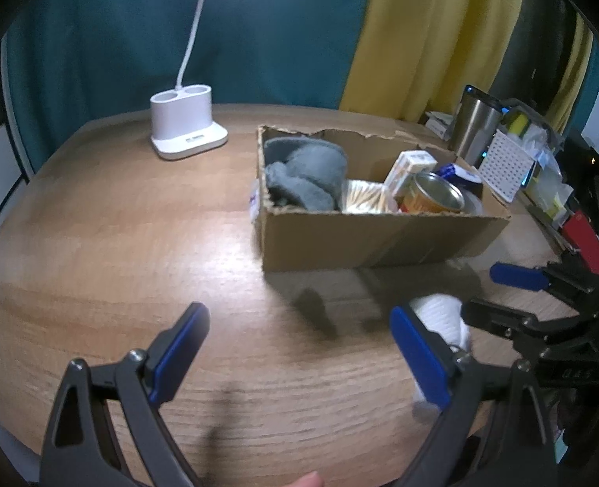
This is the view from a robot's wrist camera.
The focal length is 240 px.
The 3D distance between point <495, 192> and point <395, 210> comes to 0.345 meters.
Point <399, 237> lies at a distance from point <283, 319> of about 0.101 meters.
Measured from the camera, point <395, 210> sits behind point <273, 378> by 0.077 meters.
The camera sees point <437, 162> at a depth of 0.259 meters.
